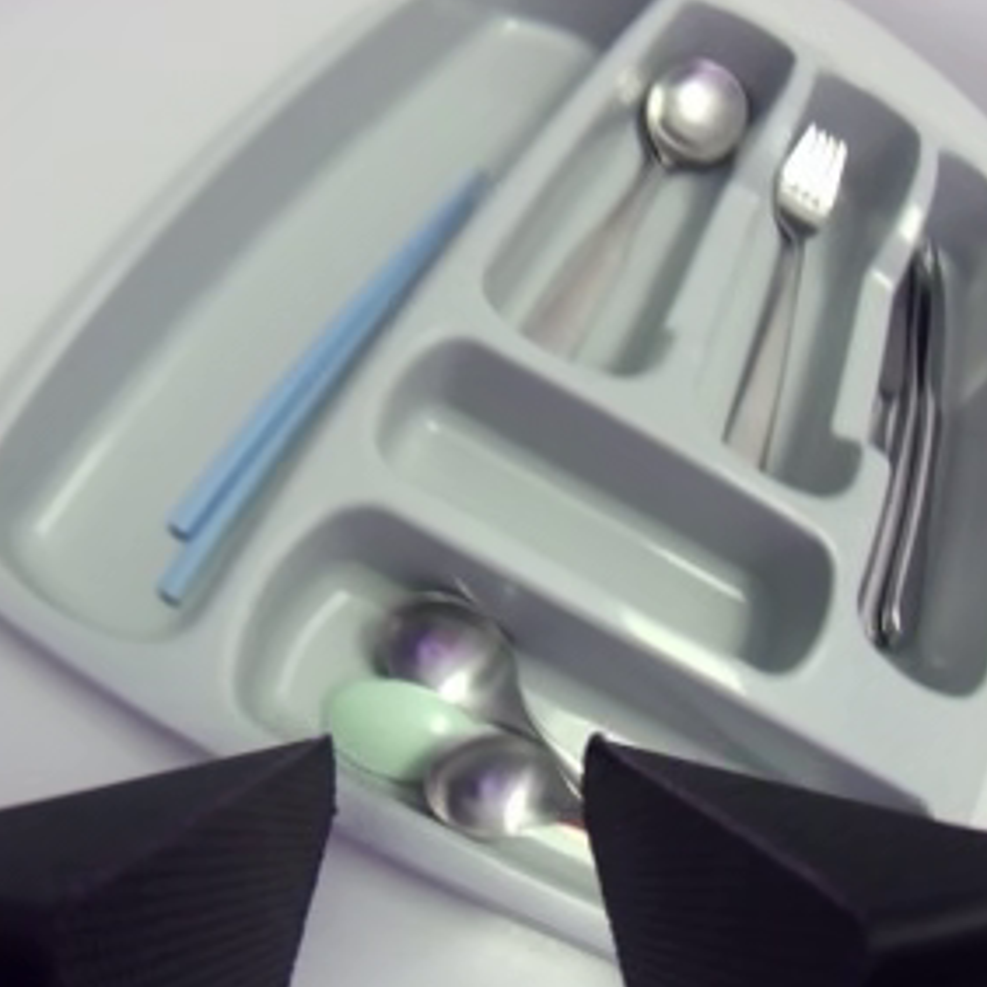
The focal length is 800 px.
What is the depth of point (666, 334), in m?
0.217
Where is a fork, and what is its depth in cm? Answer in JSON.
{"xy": [806, 183], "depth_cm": 29.9}
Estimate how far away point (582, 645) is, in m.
0.192
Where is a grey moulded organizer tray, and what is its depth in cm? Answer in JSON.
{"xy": [512, 470], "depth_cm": 22.2}
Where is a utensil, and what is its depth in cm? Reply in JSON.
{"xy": [232, 481], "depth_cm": 21.3}
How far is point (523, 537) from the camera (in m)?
0.217
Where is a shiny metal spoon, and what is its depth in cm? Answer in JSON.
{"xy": [495, 792], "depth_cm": 18.4}
